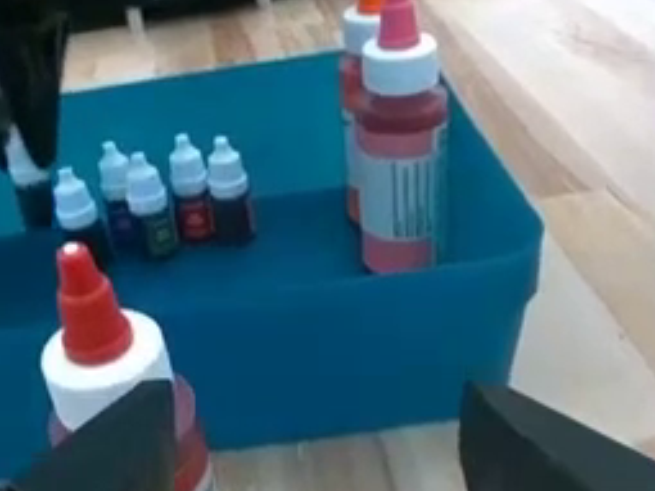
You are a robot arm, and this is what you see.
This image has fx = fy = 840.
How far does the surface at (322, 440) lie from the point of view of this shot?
28.2 centimeters
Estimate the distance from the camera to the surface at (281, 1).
70.8 centimeters
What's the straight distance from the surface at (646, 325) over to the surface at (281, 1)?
47.8 centimeters
